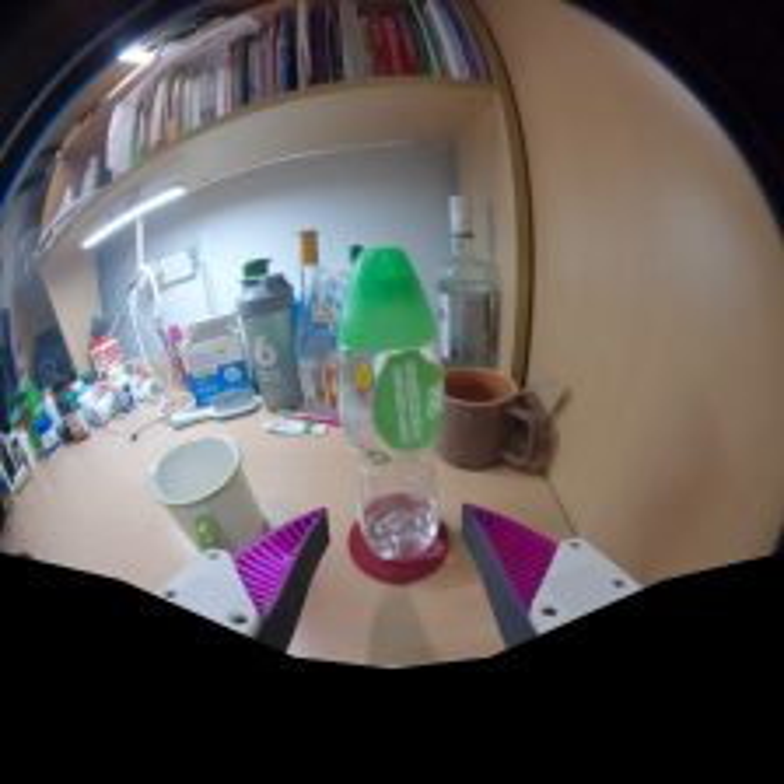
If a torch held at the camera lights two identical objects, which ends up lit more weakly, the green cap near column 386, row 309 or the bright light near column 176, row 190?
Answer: the bright light
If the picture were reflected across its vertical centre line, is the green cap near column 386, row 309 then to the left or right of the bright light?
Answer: left
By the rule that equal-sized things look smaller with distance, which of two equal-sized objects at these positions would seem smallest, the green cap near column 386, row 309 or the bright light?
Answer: the bright light
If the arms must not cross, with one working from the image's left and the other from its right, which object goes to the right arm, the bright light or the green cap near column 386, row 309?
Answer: the green cap
